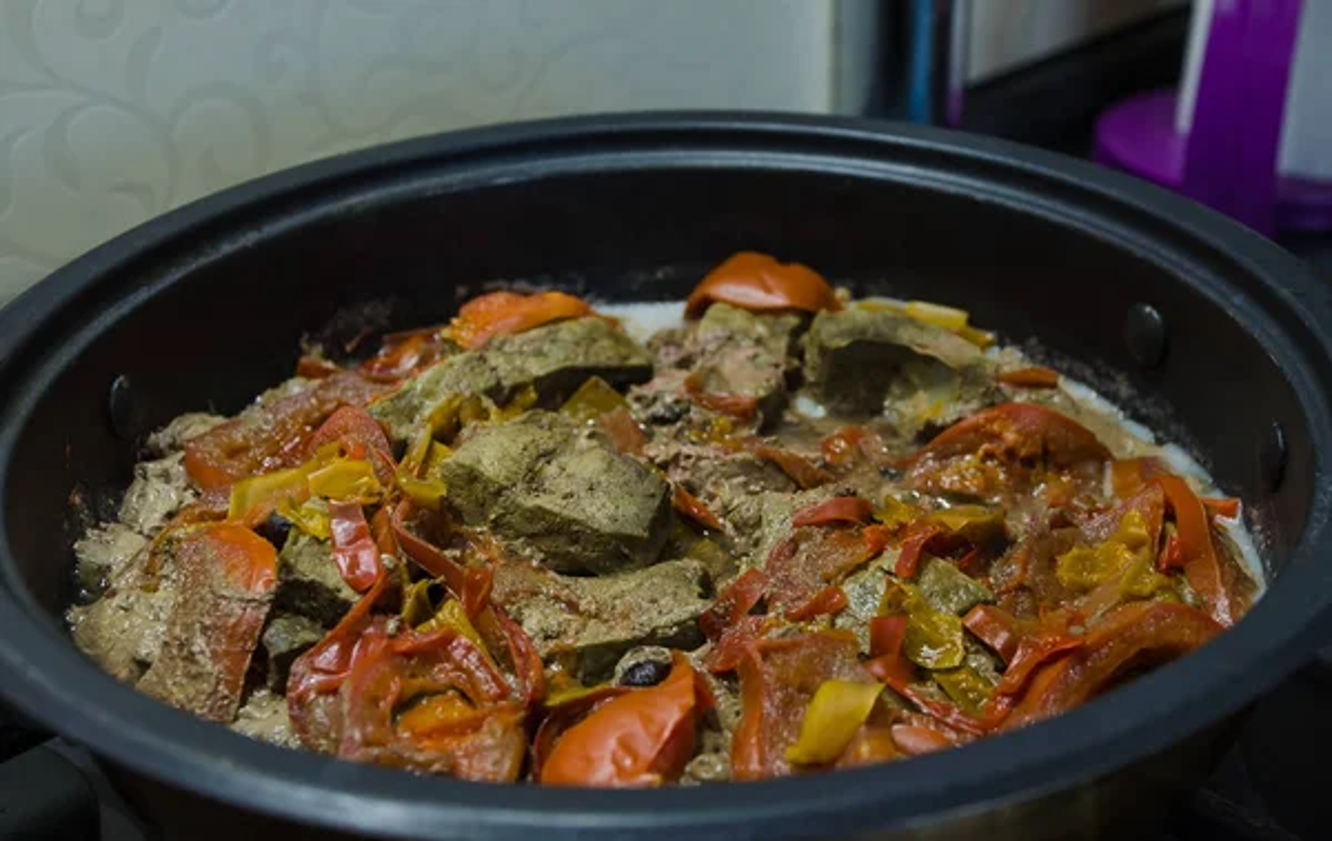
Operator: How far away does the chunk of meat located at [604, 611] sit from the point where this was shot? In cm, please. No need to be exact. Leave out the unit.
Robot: 44
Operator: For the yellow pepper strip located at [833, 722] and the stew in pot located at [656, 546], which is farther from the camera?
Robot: stew in pot
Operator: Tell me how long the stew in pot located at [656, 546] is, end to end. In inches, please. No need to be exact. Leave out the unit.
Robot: 10
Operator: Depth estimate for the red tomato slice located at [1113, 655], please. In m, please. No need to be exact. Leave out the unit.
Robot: 0.41
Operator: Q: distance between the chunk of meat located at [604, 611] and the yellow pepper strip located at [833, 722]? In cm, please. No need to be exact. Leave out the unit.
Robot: 7
